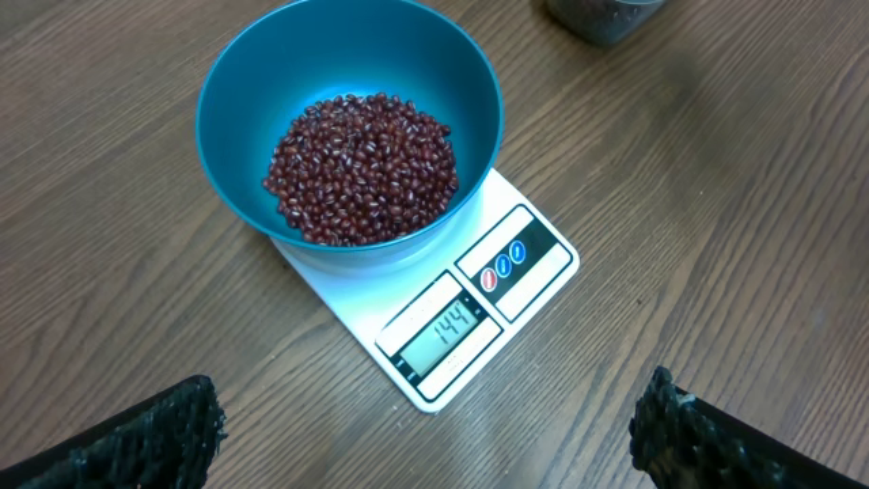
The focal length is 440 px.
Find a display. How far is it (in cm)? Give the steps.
Pixel: (448, 328)
Endpoints: (410, 365), (467, 308)
Size in pixels = sqrt((467 - 410)^2 + (365 - 308)^2) = 81 px
Actual size ≈ 5.2 cm
Distance from the camera = focal length * actual size / size in pixels = 440 * 5.2 / 81 = 28.2 cm
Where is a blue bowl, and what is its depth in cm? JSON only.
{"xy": [330, 48], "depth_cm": 29.3}
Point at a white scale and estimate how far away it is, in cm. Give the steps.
Pixel: (432, 304)
Endpoints: (351, 331), (509, 182)
Size in pixels = sqrt((509 - 351)^2 + (331 - 182)^2) = 217 px
Actual size ≈ 15.2 cm
Distance from the camera = focal length * actual size / size in pixels = 440 * 15.2 / 217 = 30.8 cm
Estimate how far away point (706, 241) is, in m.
0.34
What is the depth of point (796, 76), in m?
0.40
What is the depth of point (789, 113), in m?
0.38
